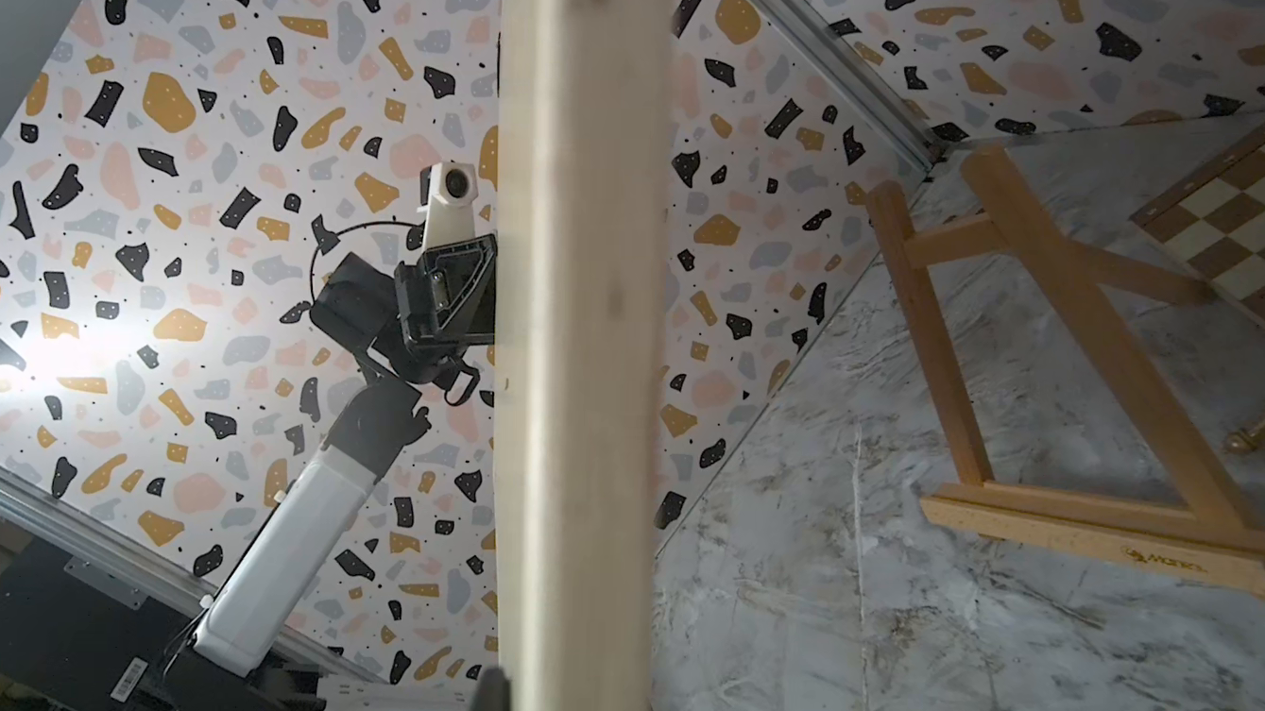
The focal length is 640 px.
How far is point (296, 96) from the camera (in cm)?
77.5
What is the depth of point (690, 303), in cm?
87.3
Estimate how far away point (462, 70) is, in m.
0.789
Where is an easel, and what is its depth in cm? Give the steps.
Position in the image: (1205, 541)
Edge pixels: (984, 148), (1121, 562)
Apparent span = √((1121 - 984)² + (562 - 148)²) = 436 px
Physical span ≈ 24.0 cm
Distance = focal length × physical span / apparent span = 640 × 24.0 / 436 = 35.2 cm
